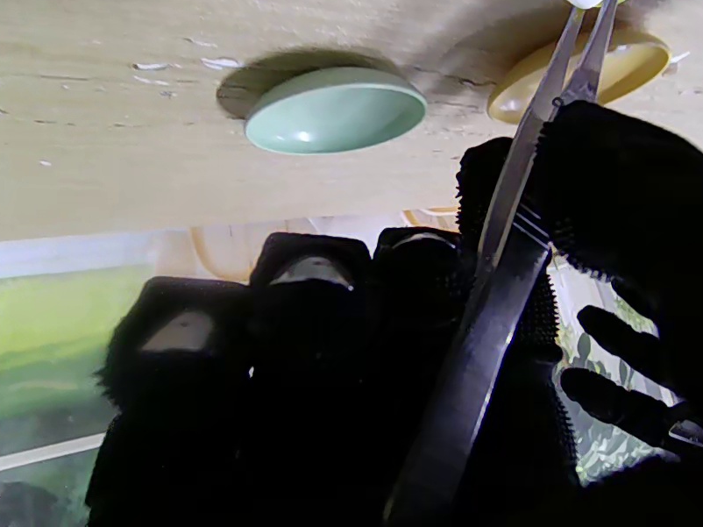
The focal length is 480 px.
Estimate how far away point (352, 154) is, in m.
0.387
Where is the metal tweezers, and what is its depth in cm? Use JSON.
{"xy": [513, 240], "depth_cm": 8.7}
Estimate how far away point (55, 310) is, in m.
0.505
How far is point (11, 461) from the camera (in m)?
0.455
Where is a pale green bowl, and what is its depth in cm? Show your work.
Location: (341, 109)
Opposite edges: (248, 120), (425, 100)
Size in the image = √((425 − 248)² + (120 − 100)²) = 178 px
Actual size ≈ 9.3 cm
Distance = focal length × actual size / size in the image = 480 × 9.3 / 178 = 25.1 cm
